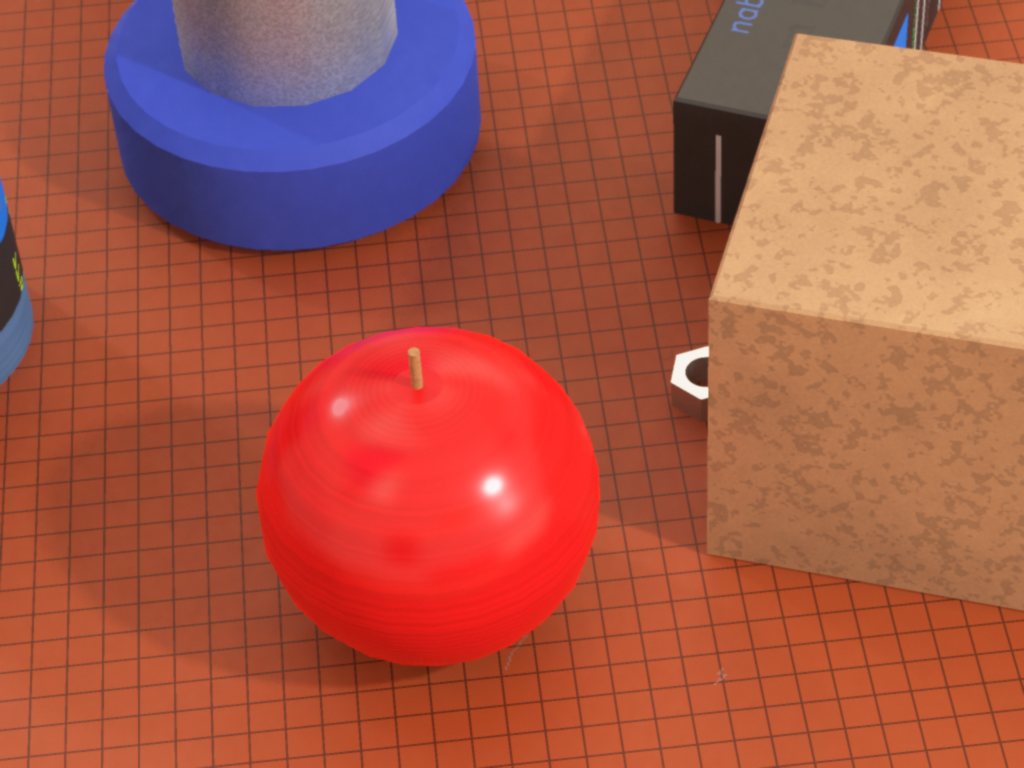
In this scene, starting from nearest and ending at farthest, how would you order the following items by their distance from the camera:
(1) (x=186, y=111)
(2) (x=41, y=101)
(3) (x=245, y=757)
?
(3) (x=245, y=757)
(1) (x=186, y=111)
(2) (x=41, y=101)

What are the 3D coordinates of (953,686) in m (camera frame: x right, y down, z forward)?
(0.098, 0.067, 0.597)

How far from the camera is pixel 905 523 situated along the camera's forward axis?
600 millimetres

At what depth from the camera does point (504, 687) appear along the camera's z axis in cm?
60.3

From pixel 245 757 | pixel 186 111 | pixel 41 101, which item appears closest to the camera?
pixel 245 757

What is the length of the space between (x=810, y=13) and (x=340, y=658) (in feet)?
0.711

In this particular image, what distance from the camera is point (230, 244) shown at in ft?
2.306

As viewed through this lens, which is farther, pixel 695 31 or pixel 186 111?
pixel 695 31

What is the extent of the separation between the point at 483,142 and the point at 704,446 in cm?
12.7

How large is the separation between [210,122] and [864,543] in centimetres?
20.5

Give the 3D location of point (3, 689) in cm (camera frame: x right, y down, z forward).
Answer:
(-11.5, 6.9, 60.9)

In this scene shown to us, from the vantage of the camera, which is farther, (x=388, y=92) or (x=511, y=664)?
(x=388, y=92)

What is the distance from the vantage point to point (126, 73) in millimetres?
705

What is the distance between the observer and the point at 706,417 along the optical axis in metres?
0.655

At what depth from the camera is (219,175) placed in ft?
2.249

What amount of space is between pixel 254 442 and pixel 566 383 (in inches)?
3.09

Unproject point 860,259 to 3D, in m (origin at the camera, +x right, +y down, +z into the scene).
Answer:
(0.074, -0.026, 0.572)

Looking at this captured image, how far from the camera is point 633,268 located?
0.696 metres

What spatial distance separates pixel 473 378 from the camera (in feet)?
1.886

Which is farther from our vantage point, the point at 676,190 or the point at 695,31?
the point at 695,31

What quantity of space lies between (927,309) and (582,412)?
124 mm

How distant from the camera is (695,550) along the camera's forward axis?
2.061ft

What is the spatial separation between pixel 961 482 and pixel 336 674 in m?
0.146
